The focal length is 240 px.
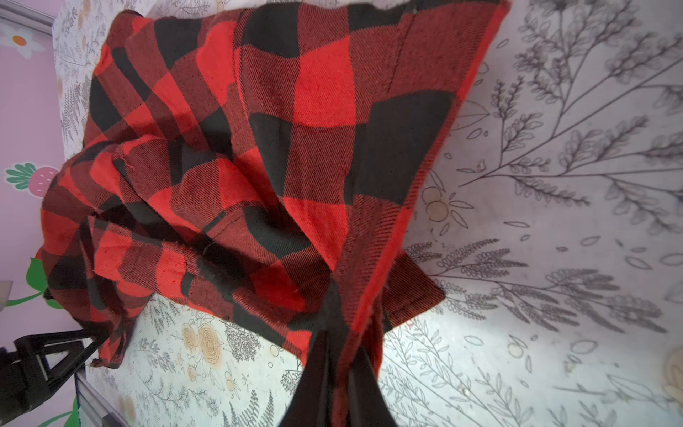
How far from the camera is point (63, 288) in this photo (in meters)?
0.281

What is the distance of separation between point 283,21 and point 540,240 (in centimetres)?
16.9

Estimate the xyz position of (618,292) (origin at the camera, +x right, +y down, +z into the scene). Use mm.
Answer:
(106, 30, 90)

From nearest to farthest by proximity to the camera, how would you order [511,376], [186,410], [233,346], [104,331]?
[511,376] < [233,346] < [186,410] < [104,331]

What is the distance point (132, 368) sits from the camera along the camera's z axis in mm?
366

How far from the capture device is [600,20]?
0.089m

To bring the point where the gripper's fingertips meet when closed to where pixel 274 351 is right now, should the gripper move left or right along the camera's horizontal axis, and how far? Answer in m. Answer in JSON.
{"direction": "left", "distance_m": 0.051}

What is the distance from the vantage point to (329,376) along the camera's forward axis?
75 mm

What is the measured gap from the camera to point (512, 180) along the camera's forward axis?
0.106 meters

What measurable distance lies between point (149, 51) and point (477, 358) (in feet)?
0.991

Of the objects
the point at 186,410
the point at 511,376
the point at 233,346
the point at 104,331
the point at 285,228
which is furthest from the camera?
the point at 104,331

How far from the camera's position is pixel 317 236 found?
5.31 inches

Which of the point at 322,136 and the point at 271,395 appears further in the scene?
the point at 271,395

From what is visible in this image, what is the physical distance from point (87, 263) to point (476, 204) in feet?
1.314

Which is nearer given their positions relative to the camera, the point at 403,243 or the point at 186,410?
the point at 403,243

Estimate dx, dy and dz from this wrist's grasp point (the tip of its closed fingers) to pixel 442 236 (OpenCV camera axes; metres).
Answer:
(0.054, -0.037, 0.028)

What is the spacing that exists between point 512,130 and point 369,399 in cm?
11.2

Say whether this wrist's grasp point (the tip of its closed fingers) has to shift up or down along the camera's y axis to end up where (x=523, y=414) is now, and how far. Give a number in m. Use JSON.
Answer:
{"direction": "down", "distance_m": 0.037}

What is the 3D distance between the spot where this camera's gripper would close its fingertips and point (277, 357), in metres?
0.126

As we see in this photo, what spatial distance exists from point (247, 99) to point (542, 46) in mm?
145

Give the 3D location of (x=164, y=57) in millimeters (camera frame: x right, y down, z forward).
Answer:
(-137, -112, 188)

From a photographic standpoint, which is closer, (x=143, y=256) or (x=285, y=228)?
(x=285, y=228)

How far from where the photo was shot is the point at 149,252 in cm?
20.8

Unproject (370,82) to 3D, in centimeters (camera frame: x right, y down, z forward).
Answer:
(1.6, -5.9, 11.9)

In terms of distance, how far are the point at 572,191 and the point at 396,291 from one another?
0.087 metres

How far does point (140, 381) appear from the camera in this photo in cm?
35.2

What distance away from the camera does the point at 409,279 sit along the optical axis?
0.129 m
